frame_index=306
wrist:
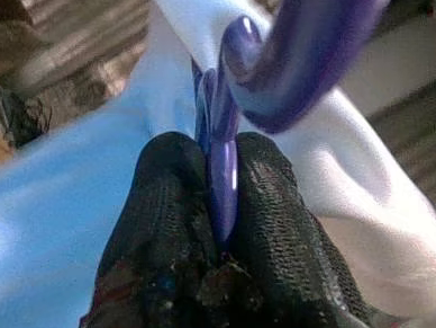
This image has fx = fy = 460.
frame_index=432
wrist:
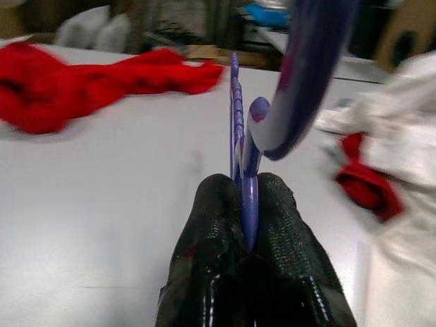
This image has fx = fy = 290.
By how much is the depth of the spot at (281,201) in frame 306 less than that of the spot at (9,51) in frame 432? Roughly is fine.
33 cm.

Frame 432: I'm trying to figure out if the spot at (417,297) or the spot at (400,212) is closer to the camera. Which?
The spot at (417,297).

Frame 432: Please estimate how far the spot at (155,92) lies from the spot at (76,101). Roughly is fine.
16 cm.

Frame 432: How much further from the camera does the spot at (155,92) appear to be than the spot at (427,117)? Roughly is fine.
18 cm.

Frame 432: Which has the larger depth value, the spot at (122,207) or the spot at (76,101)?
The spot at (76,101).

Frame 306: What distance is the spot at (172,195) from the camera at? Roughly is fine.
7 cm.

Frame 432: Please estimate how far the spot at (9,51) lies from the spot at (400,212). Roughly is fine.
54 cm.

